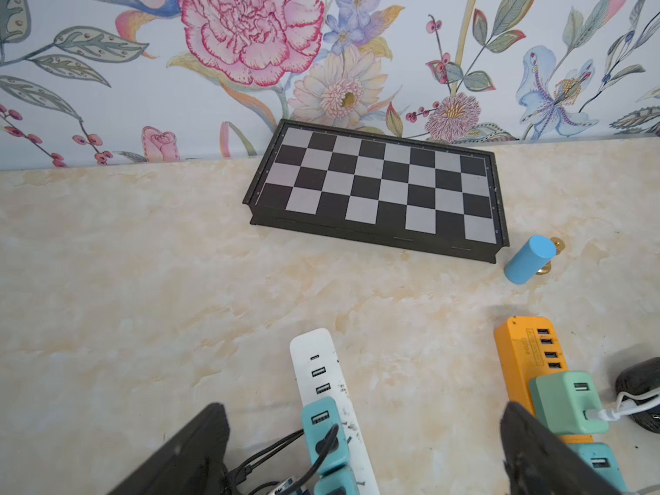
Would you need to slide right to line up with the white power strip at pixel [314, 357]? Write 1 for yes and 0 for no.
0
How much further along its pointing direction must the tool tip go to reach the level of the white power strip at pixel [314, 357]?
13.8 centimetres.
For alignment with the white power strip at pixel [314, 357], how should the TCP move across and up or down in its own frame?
Left 4.7 centimetres and down 11.3 centimetres.
